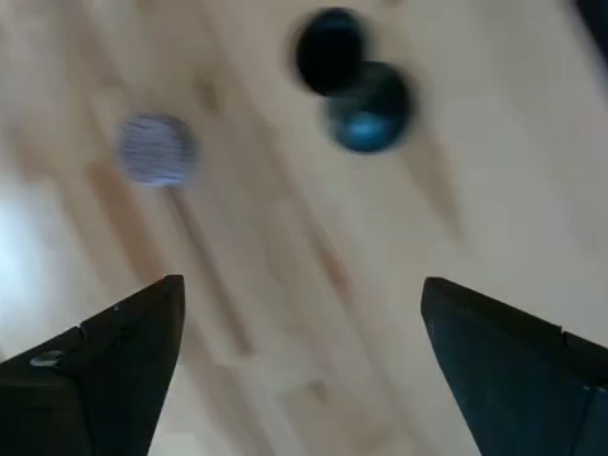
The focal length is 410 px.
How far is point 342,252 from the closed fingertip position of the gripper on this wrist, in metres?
0.230

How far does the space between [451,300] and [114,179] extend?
36.2cm

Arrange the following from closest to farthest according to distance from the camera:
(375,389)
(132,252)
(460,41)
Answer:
(460,41), (375,389), (132,252)

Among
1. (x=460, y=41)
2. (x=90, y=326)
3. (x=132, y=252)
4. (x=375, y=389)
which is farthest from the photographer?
(x=132, y=252)

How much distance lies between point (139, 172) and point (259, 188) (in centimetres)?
9.9

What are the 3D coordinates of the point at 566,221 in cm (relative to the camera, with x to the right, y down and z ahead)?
(18.2, -0.5, 30.1)

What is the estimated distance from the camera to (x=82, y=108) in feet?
1.248

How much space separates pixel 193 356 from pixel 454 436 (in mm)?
232

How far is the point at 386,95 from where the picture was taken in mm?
302

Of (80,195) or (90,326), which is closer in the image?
(90,326)

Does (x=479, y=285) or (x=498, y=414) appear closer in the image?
(x=498, y=414)

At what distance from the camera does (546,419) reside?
0.070 metres

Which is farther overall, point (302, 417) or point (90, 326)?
point (302, 417)

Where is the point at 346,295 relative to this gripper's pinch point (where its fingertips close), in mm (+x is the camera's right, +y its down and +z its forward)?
(34, 36, 231)

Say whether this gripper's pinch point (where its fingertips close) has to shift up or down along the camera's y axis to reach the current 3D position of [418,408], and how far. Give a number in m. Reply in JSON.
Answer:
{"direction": "down", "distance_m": 0.125}

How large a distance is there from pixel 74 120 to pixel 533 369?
0.429 m

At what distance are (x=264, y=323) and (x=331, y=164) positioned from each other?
149 mm

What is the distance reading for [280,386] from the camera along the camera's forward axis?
362 millimetres

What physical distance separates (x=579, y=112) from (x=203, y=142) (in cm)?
28.1

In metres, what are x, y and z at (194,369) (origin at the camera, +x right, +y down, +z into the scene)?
(-0.104, 0.134, 0.379)

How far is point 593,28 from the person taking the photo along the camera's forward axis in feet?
0.938

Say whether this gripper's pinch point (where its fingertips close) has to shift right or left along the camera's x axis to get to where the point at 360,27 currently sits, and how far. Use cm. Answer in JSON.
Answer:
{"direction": "right", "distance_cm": 2.1}

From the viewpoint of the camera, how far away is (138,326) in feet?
0.245

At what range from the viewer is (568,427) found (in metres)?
0.066

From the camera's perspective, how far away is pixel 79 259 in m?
0.398

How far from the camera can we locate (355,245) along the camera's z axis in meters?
0.335

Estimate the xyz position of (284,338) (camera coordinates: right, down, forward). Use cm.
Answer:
(-1.8, 9.6, 35.6)
